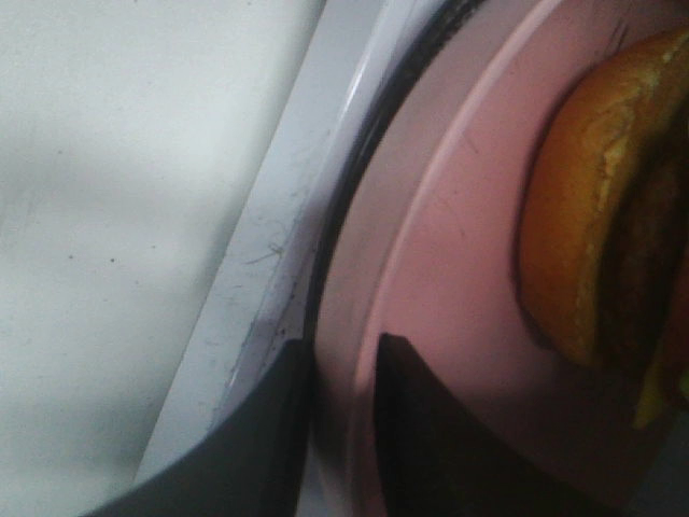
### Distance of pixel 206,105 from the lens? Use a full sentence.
The camera's distance to pixel 206,105 comes out to 165 mm.

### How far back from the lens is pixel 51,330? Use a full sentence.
The distance between the lens and pixel 51,330 is 160 mm.

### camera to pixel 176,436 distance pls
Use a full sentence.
The camera sees pixel 176,436 at a depth of 153 mm.

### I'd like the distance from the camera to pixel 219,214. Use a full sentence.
The camera's distance to pixel 219,214 comes out to 179 mm.

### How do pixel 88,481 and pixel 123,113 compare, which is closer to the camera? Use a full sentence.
Of the two, pixel 88,481 and pixel 123,113, the one nearest the camera is pixel 123,113.

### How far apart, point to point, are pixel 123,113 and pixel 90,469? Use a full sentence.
Pixel 90,469 lies at a distance from pixel 123,113 of about 118 mm.

